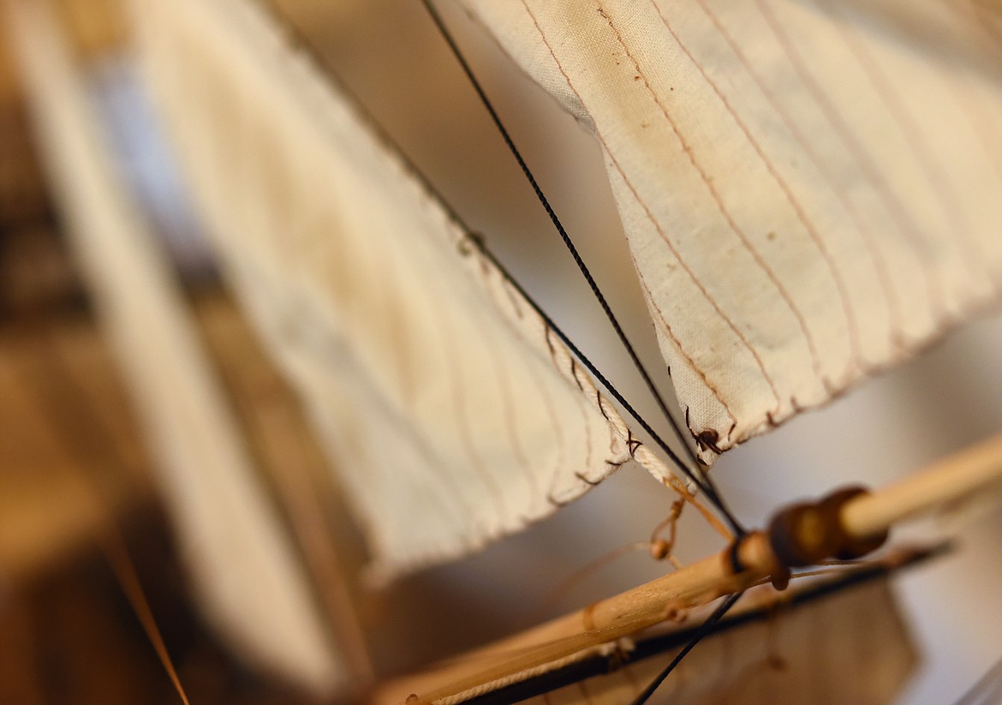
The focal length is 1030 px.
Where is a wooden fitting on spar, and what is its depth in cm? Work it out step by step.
Pixel: (820, 532)
Opposite edges: (768, 539), (885, 530)
Apparent span = √((885 - 768)² + (539 - 530)²) = 117 px
Actual span ≈ 1.2 cm
Distance = focal length · actual span / apparent span = 1030 · 1.2 / 117 = 10.6 cm
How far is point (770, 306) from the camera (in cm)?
11.9
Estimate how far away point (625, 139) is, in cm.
12.1
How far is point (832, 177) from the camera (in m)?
0.114
